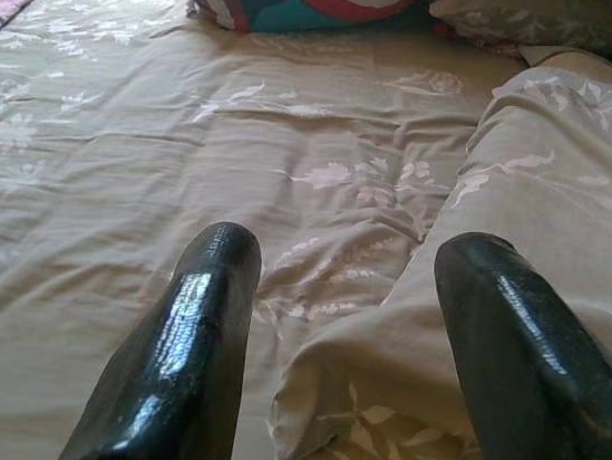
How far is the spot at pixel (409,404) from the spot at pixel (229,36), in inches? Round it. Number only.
30
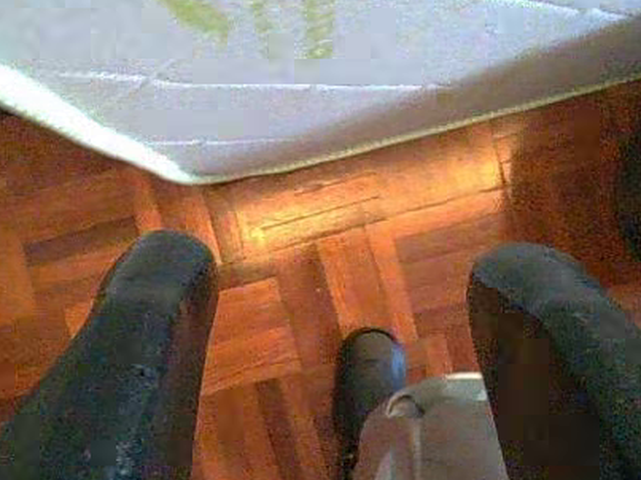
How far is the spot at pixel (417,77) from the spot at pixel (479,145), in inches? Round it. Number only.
11
